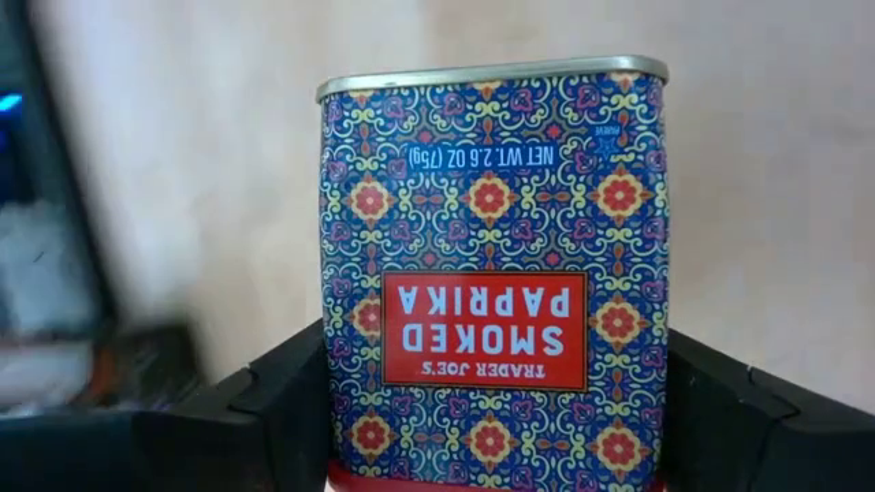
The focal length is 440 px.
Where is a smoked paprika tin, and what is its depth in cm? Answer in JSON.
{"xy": [494, 193], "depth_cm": 7.6}
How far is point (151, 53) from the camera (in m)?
0.250
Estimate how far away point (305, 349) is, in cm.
8.3
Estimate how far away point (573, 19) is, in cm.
15.1
